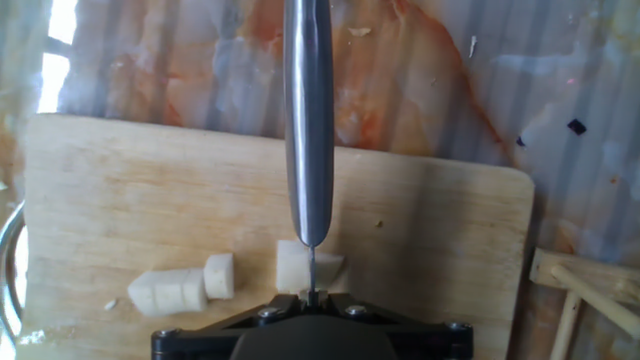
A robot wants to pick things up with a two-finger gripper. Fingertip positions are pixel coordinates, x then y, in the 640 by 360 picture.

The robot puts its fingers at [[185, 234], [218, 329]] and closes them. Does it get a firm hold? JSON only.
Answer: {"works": true}

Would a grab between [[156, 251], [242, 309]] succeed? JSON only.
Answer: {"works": false, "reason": "slips"}

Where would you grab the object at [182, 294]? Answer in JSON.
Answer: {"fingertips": [[182, 250], [203, 321]]}

